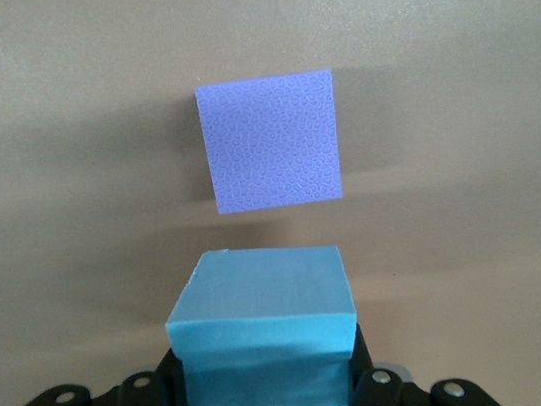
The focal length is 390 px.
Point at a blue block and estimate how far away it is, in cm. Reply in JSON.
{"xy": [260, 325], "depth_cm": 12.2}
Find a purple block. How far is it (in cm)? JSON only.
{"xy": [269, 128], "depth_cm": 17.4}
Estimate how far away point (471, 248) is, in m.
0.267
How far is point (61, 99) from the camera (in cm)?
22.2
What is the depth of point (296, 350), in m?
0.125
